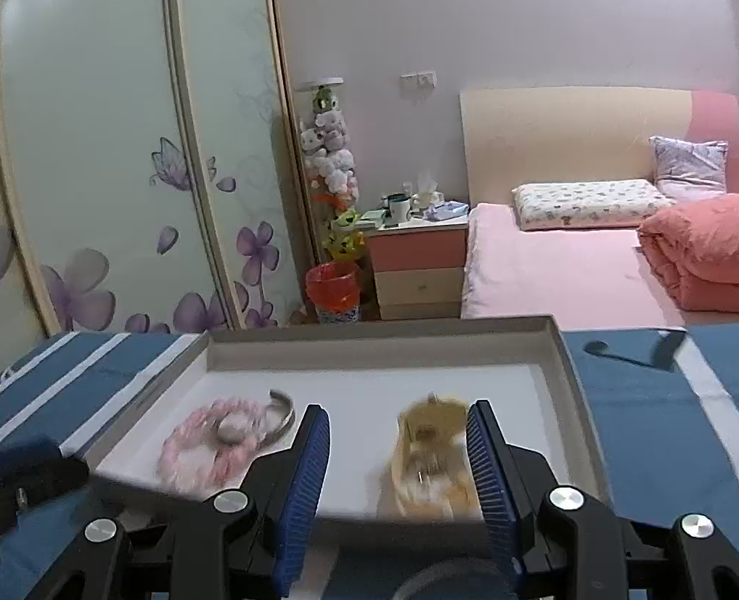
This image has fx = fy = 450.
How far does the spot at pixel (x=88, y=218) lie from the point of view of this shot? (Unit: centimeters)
Roughly 105.9 cm
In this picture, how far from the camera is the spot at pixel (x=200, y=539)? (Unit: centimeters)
Roughly 6.4 cm
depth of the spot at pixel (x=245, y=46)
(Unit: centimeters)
Roughly 176.9 cm
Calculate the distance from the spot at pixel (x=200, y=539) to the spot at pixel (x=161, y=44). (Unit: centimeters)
Roughly 169.5 cm
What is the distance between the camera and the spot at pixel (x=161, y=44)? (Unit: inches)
Roughly 50.3 in
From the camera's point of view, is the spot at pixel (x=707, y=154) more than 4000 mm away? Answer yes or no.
No
